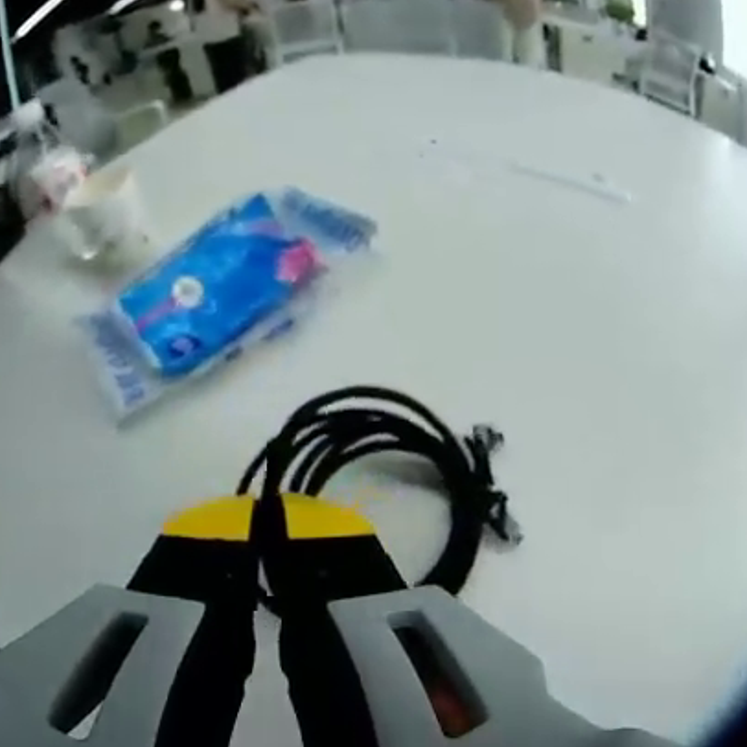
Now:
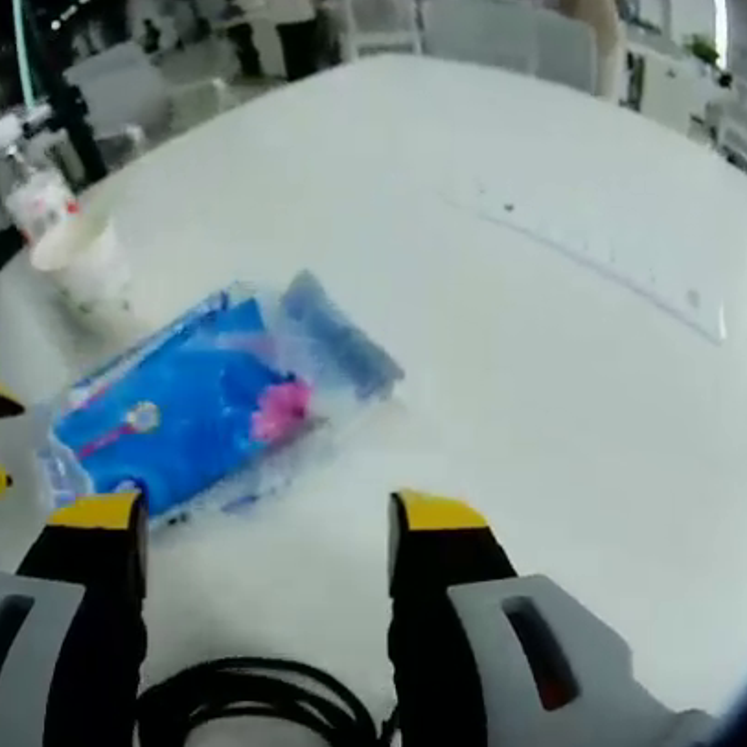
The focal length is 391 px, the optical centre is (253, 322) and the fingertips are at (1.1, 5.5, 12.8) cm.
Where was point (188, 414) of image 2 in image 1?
[223, 280]
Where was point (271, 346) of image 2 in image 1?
[278, 226]
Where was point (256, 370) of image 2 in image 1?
[269, 243]
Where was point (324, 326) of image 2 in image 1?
[312, 211]
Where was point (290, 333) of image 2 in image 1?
[289, 218]
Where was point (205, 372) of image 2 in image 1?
[231, 250]
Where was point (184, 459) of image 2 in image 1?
[226, 310]
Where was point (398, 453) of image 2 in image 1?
[380, 290]
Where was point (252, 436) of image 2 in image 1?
[278, 281]
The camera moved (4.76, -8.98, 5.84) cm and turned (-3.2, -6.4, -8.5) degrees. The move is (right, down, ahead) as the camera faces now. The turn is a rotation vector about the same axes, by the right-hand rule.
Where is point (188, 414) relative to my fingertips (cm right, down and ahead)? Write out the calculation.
Same point in image 1: (223, 280)
Lens distortion: small
Corrected for the turn = (223, 280) rotated by (3.2, 6.4, 8.5) degrees = (275, 257)
Shift in y = 257 − 414 = -157 px
Pixels from centre = 257 − 322 = -65 px
Depth = (focal length × move down − pixels from centre × move ahead) / shift = (391 × (-8.98) − (-65) × 5.84) / (-157) = (-3511.18 − (-379.6)) / (-157) = -3131.58 / (-157) = 19.9 cm
Right of the camera = (x − centre x) × depth / focal length = (188 − 253) × 19.9 / 391 = -3.3 cm
Down from the camera = (y − centre y) × depth / focal length = (414 − 322) × 19.9 / 391 = 4.7 cm
Offset = (right, down, depth) − fingertips = (-3.3, 4.7, 19.9) − (1.1, 5.5, 12.8) = (-4.4, -0.8, 7.1) cm
Is that point where the fingertips would close? no
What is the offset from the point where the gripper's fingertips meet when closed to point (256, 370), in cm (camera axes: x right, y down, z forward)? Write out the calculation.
Same point in image 1: (269, 243)
Lens distortion: small
Corrected for the turn = (269, 243) rotated by (3.2, 6.4, 8.5) degrees = (327, 226)
Shift in y = 226 − 370 = -144 px
Pixels from centre = 226 − 322 = -96 px
Depth = (focal length × move down − pixels from centre × move ahead) / shift = (391 × (-8.98) − (-96) × 5.84) / (-144) = (-3511.18 − (-560.64)) / (-144) = -2950.54 / (-144) = 20.5 cm
Right of the camera = (x − centre x) × depth / focal length = (256 − 253) × 20.5 / 391 = 0.2 cm
Down from the camera = (y − centre y) × depth / focal length = (370 − 322) × 20.5 / 391 = 2.5 cm
Offset = (right, down, depth) − fingertips = (0.2, 2.5, 20.5) − (1.1, 5.5, 12.8) = (-0.9, -3.0, 7.7) cm
Is that point where the fingertips would close? no
